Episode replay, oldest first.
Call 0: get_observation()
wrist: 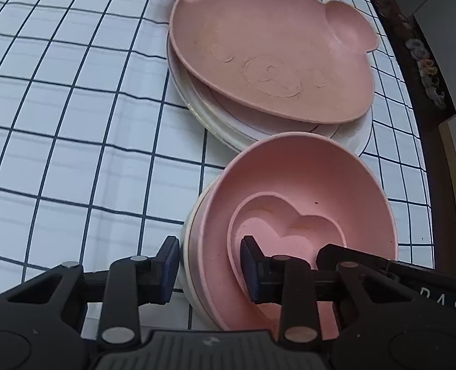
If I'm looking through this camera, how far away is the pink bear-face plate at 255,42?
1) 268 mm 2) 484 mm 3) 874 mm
1)
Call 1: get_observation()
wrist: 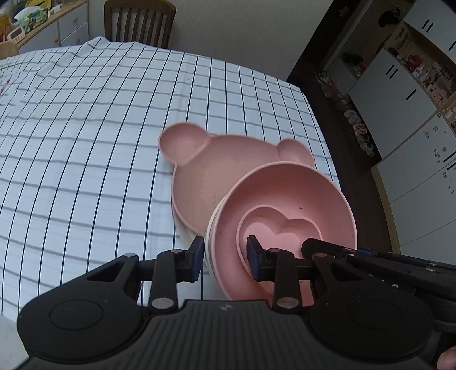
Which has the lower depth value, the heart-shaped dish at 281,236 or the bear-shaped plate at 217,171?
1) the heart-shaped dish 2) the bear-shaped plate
1)
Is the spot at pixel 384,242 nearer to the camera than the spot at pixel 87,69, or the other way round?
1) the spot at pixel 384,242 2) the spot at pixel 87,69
2)
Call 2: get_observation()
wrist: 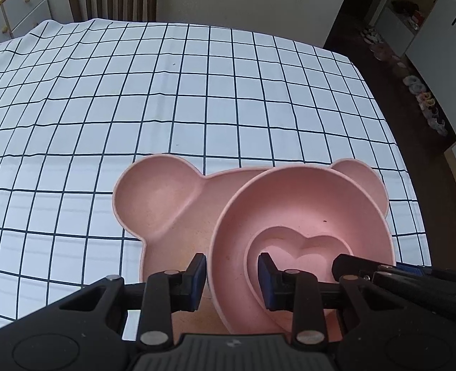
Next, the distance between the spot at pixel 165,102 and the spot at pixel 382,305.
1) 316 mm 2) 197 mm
1)
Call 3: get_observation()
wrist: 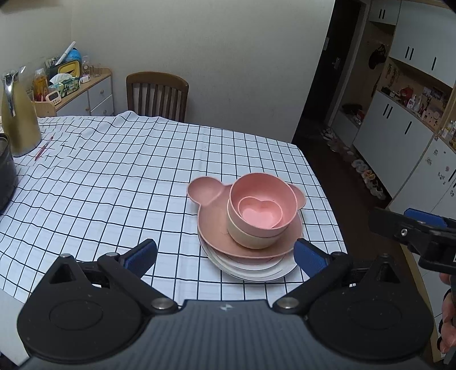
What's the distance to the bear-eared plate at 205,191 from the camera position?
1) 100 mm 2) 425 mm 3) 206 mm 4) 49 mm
2)
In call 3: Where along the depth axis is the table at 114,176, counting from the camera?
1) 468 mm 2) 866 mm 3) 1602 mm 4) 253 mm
1)
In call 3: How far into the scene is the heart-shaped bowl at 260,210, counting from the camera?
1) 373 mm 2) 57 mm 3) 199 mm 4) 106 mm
1)
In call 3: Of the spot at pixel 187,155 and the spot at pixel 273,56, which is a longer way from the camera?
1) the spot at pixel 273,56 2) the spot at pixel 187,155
1)
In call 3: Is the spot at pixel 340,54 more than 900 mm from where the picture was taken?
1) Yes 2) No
1)
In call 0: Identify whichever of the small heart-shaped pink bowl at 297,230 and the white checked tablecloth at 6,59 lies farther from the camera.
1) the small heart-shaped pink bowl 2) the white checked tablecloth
2)
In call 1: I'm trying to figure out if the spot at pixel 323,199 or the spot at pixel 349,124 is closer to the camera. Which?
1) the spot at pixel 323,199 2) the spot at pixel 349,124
1)
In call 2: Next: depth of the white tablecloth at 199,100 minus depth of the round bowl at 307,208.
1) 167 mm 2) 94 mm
1)
